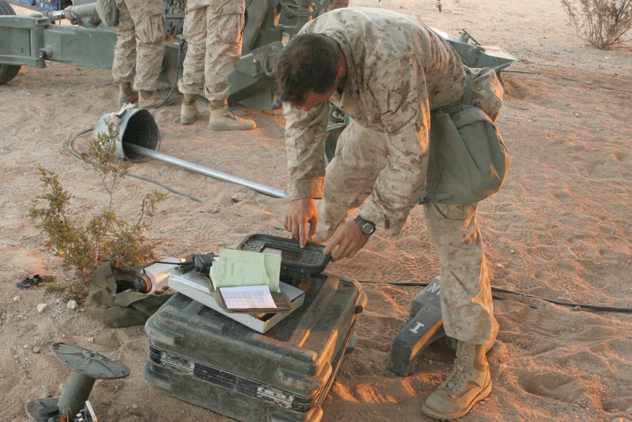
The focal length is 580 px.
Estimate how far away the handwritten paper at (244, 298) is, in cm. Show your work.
Edge pixels: (222, 297), (272, 296)
True size ≈ 18.8 cm
Size in the image = √((272 − 222)² + (297 − 296)²) = 50 px
Depth = focal length × true size ÷ size in the image = 580 × 18.8 ÷ 50 = 218.1 cm
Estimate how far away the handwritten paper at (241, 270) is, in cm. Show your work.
Edge pixels: (210, 267), (280, 272)
True size ≈ 27.7 cm
Size in the image = √((280 − 210)² + (272 − 267)²) = 70 px
Depth = focal length × true size ÷ size in the image = 580 × 27.7 ÷ 70 = 229.5 cm
